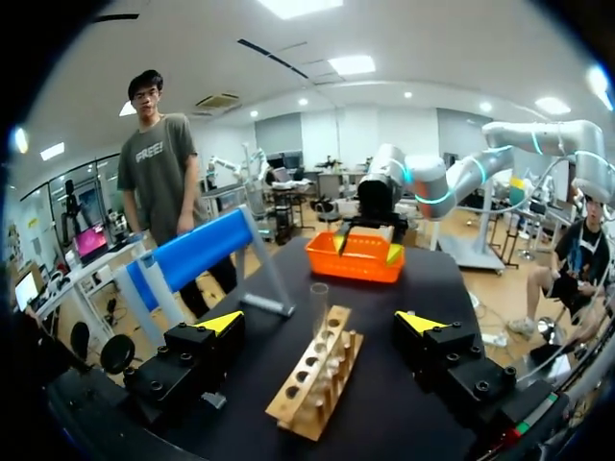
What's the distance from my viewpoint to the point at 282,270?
Roughly 672 mm
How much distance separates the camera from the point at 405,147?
Roughly 4397 mm
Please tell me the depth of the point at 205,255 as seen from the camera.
Roughly 298 mm
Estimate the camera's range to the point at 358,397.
Roughly 267 mm
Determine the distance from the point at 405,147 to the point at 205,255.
Roughly 5282 mm
